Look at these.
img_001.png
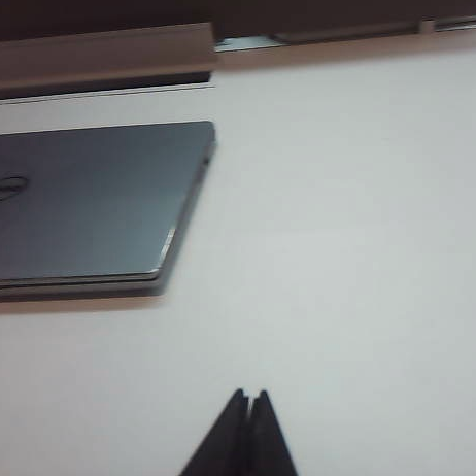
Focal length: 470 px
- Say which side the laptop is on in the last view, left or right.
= left
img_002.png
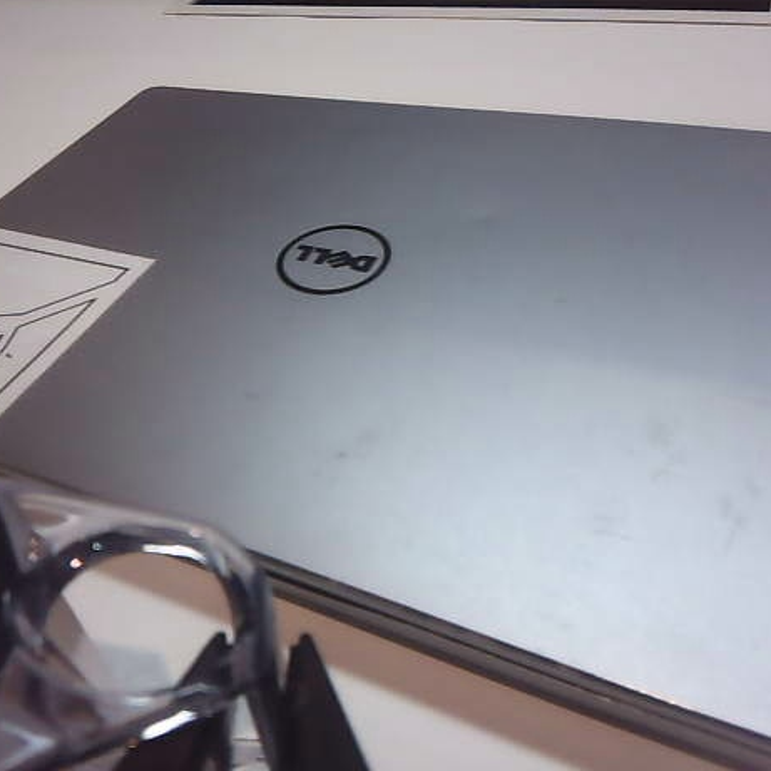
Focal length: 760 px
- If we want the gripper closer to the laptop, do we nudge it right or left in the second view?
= right
